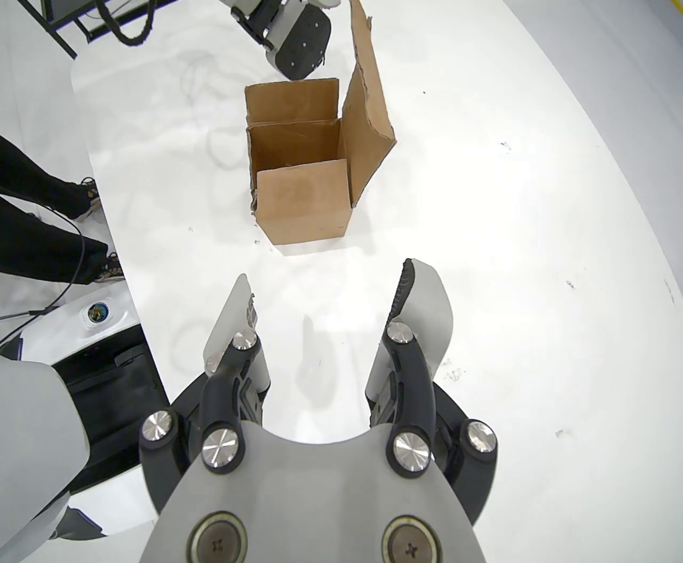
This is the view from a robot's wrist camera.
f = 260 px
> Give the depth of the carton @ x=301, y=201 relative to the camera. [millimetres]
203
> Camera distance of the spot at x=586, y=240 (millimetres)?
287
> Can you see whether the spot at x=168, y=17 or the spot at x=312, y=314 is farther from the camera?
spot at x=168, y=17
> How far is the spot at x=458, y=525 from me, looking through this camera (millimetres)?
49
